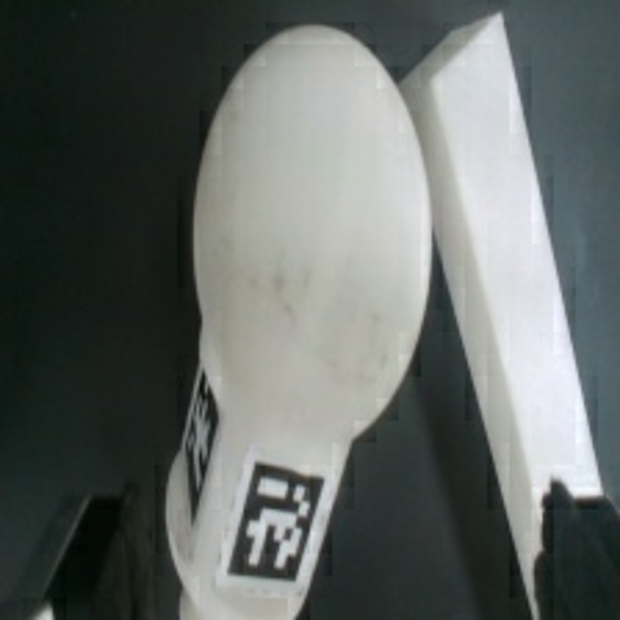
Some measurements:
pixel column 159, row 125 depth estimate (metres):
0.136
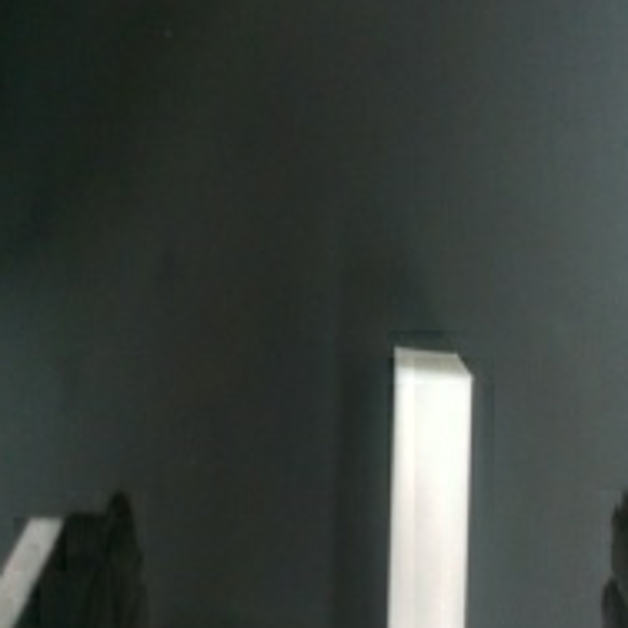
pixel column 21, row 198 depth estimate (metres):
0.193
